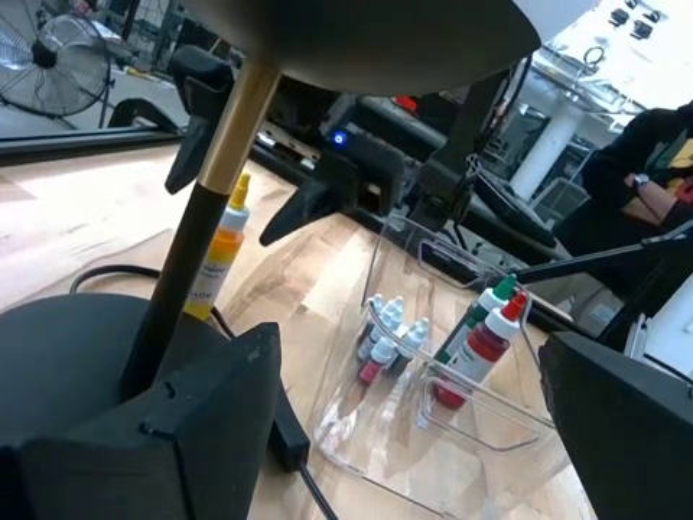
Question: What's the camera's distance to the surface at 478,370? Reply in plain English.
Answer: Somewhere near 401 mm.

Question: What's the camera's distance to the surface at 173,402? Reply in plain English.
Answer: Somewhere near 67 mm.

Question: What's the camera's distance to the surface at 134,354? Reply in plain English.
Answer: Somewhere near 233 mm.

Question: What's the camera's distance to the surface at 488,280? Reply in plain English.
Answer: Somewhere near 605 mm.

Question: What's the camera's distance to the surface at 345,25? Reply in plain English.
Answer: Somewhere near 131 mm.

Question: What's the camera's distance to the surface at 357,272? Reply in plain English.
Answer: Somewhere near 536 mm.

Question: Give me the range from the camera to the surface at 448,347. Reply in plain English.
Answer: Approximately 423 mm.

